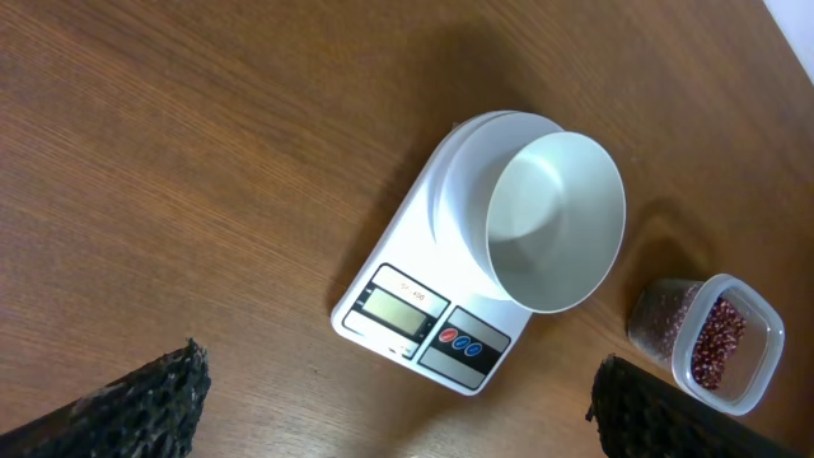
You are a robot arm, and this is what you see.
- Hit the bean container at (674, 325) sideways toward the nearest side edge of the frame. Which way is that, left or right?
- right
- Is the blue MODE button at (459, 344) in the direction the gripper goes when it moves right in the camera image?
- yes
